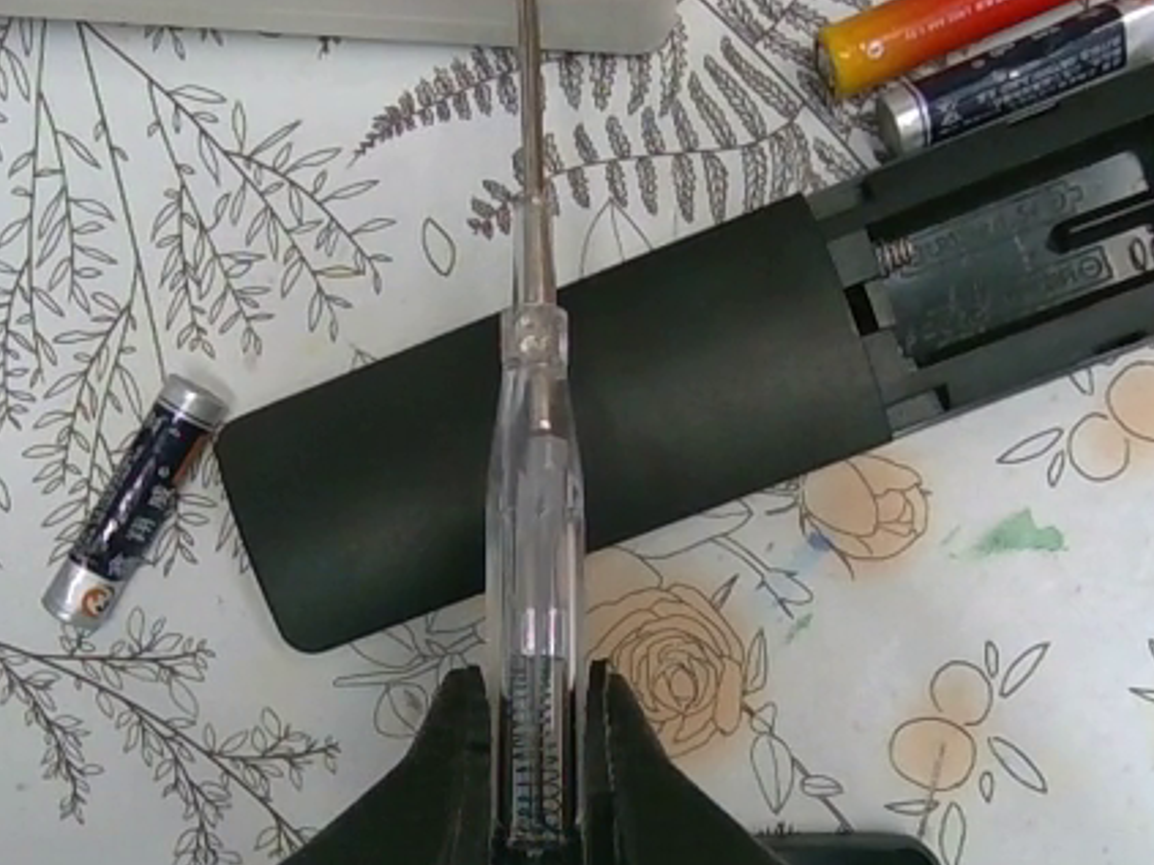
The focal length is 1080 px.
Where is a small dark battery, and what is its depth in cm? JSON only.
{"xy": [135, 508], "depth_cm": 16.7}
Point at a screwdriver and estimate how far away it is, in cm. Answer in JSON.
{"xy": [536, 538], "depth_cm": 13.0}
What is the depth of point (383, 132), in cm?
16.9
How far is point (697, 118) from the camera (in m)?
0.163
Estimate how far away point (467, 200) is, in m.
0.168
